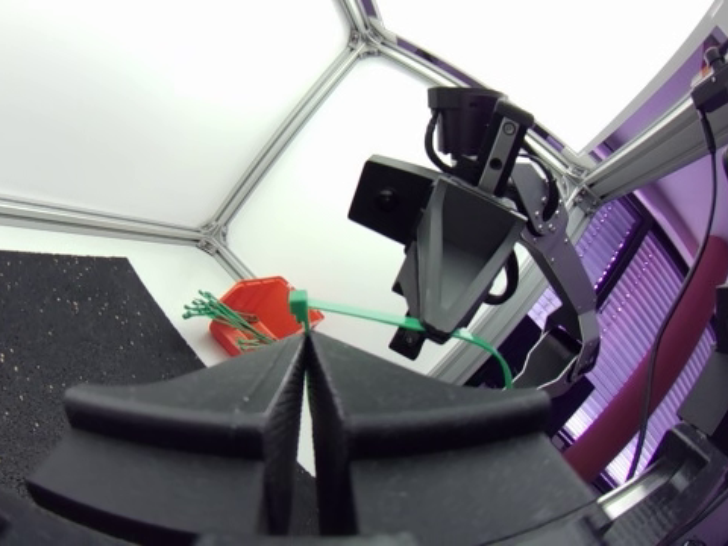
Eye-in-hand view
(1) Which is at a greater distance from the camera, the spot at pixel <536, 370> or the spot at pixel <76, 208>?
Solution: the spot at pixel <76, 208>
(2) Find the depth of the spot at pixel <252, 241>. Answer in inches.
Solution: 36.0 inches
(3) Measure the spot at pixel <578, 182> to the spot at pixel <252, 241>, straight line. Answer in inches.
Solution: 34.2 inches
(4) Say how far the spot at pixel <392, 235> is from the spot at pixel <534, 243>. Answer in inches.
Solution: 6.3 inches
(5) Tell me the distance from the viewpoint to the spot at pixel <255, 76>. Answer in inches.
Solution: 26.1 inches
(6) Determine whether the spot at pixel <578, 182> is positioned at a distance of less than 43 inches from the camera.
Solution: yes
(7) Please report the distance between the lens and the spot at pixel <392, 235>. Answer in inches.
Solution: 8.6 inches
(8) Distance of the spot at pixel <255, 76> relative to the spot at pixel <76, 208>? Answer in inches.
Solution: 19.3 inches
